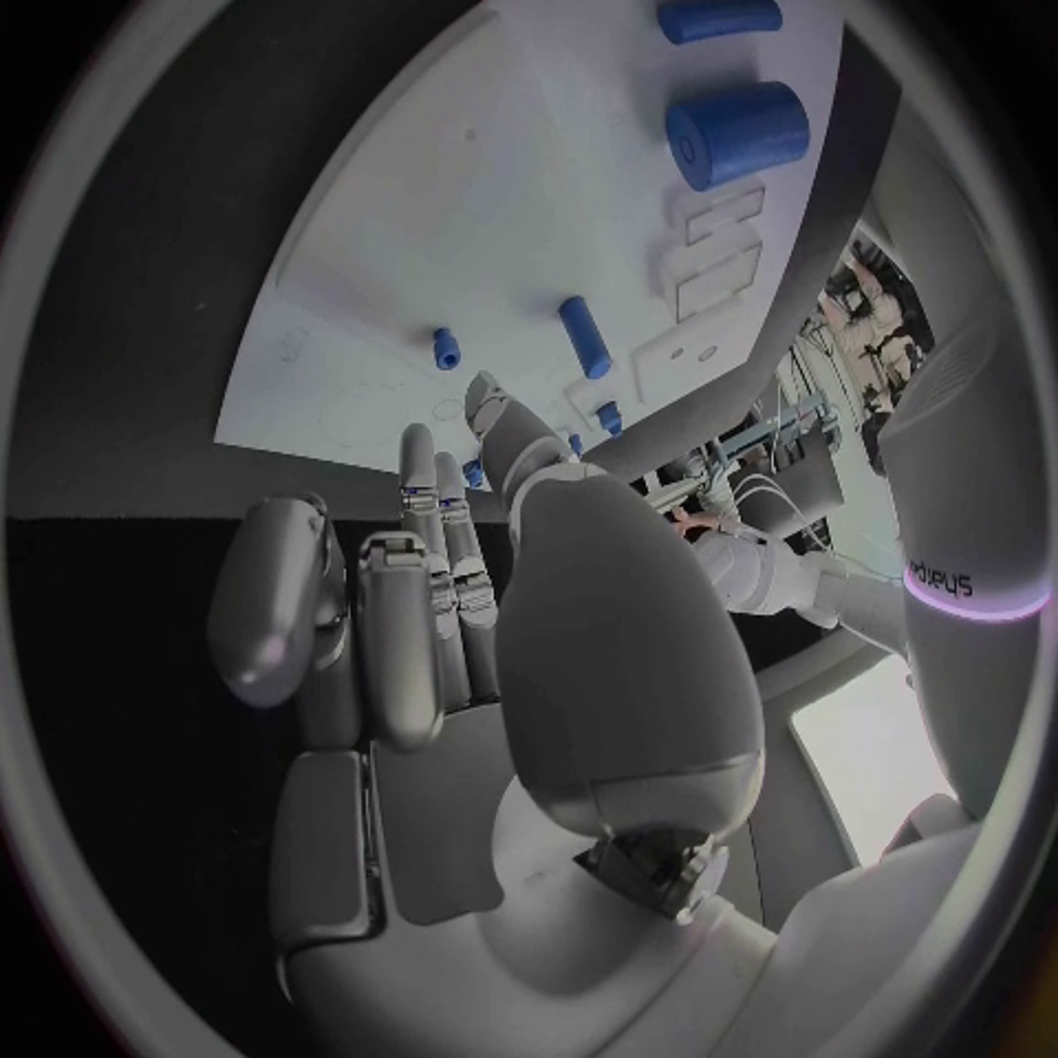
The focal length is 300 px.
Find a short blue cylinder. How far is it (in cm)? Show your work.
Pixel: (594, 353)
Opposite edges: (571, 301), (601, 374)
Apparent size = √((601 − 571)² + (374 − 301)²) = 79 px
True size ≈ 4.0 cm
Depth = focal length × true size / apparent size = 300 × 4.0 / 79 = 15.2 cm
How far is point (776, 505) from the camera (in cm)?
105.2
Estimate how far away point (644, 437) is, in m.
0.460
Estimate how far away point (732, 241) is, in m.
0.120
